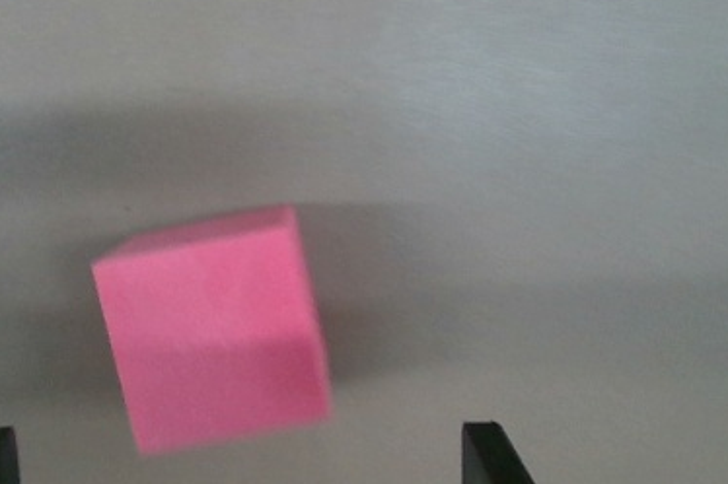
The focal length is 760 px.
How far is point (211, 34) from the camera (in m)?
0.270
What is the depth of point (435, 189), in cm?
27.1
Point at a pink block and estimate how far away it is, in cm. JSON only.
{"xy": [207, 302], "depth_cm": 21.6}
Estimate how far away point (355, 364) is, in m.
0.276
